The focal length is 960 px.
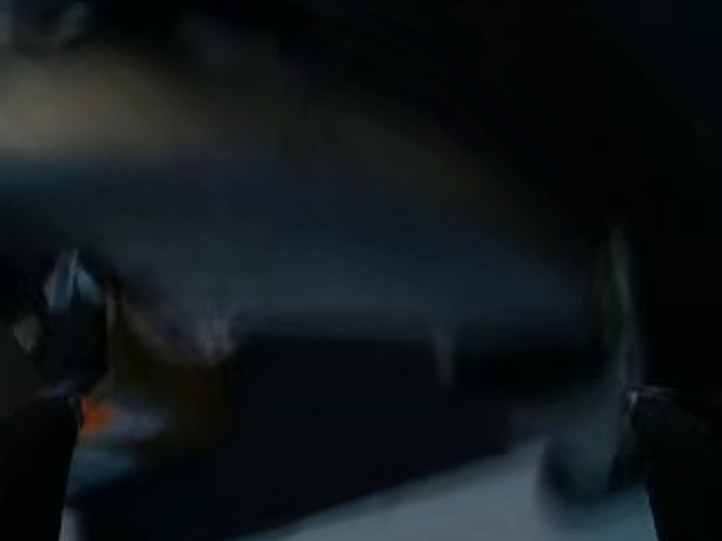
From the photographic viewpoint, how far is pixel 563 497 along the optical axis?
0.74 metres

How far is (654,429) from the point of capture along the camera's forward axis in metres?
0.11

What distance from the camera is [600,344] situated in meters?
0.50

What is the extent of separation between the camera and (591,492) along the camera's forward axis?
714mm

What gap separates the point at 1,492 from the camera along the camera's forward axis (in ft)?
0.27

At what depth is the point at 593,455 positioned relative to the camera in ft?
2.05

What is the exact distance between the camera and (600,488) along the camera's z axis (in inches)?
27.74

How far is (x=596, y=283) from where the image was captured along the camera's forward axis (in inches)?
19.12
